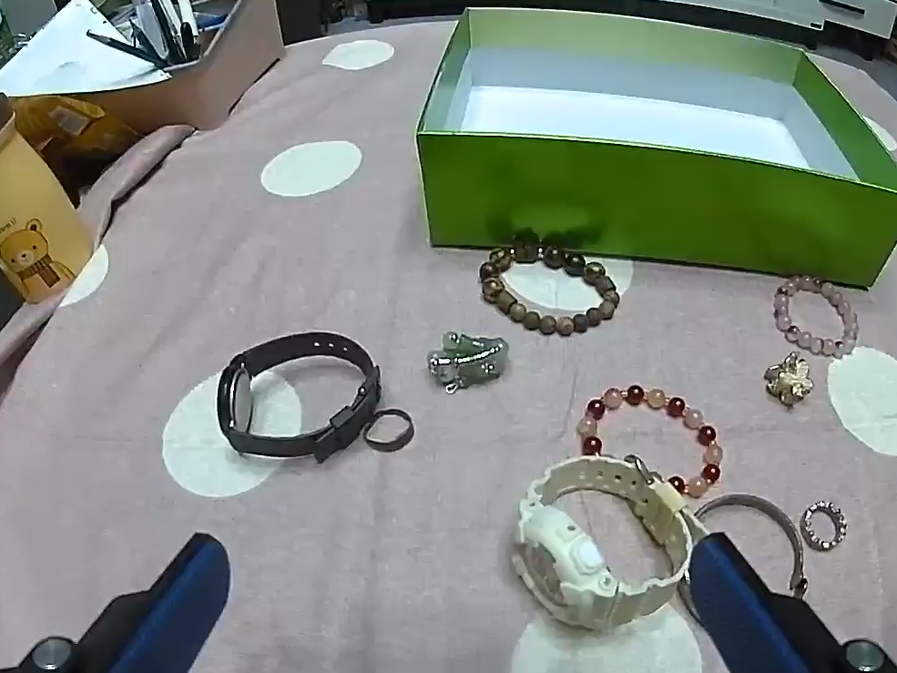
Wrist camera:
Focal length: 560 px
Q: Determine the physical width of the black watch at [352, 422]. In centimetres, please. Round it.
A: 7 cm
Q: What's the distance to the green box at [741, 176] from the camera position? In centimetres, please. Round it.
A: 23 cm
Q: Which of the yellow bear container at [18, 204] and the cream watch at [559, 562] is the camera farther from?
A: the yellow bear container
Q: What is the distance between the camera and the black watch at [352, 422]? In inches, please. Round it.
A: 9 in
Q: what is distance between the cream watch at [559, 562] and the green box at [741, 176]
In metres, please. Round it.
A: 0.20 m
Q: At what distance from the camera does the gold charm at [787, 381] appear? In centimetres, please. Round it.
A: 23 cm
